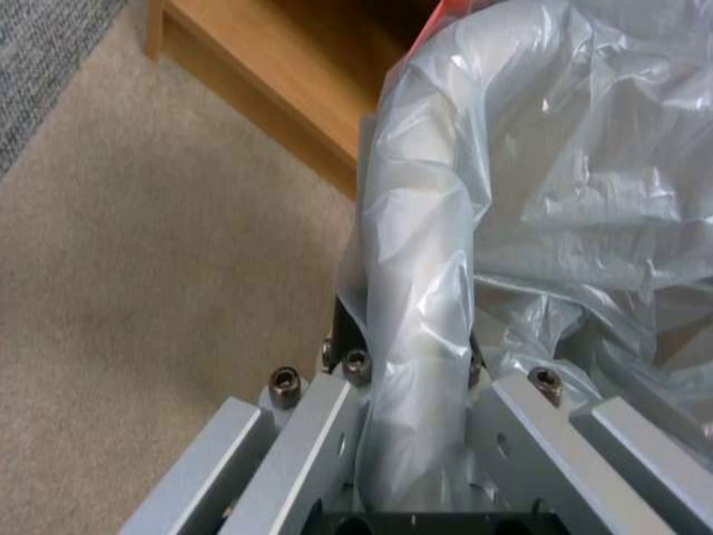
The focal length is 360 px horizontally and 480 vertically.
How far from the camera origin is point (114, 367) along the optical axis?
30.4 centimetres

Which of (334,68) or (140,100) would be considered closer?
(140,100)

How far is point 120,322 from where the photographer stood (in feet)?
1.029

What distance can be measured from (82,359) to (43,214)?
97 mm

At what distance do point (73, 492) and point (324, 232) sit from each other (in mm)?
299

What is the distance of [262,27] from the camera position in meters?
0.390

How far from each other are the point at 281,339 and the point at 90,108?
24.5 cm

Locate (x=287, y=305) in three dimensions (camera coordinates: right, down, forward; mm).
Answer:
(-77, 33, 405)

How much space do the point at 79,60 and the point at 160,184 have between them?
111 millimetres

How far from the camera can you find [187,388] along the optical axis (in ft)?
1.085

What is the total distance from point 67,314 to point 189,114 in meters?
0.188

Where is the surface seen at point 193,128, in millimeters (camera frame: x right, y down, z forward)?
(-175, -112, 390)

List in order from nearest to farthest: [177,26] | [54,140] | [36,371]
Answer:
[36,371] → [54,140] → [177,26]

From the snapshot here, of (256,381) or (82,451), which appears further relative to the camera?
(256,381)

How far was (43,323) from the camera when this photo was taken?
28.4 centimetres

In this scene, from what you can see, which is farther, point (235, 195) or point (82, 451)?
point (235, 195)

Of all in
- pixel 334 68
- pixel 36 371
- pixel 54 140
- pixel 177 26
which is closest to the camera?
pixel 36 371

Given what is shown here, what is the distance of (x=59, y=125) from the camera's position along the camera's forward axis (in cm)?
32.0

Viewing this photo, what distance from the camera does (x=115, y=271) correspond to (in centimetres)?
32.0

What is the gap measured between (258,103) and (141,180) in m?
0.138

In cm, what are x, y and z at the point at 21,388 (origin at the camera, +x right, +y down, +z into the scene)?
(-25.0, 6.8, 26.9)

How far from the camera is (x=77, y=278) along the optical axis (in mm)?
304

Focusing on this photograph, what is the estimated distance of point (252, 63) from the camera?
0.372 meters
